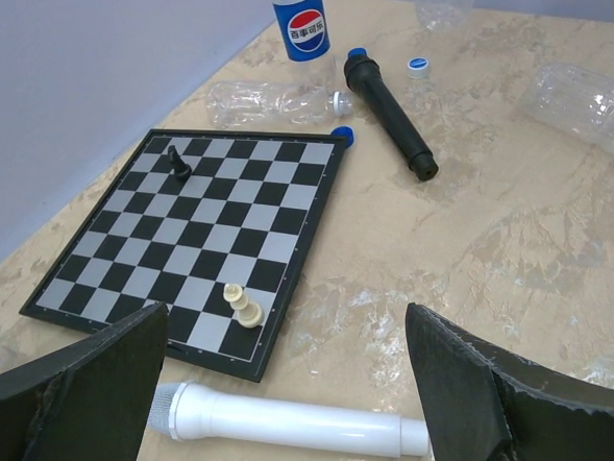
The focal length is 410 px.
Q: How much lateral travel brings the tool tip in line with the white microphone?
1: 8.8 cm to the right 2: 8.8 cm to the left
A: 2
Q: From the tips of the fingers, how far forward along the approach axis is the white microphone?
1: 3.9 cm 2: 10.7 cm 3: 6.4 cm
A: 1
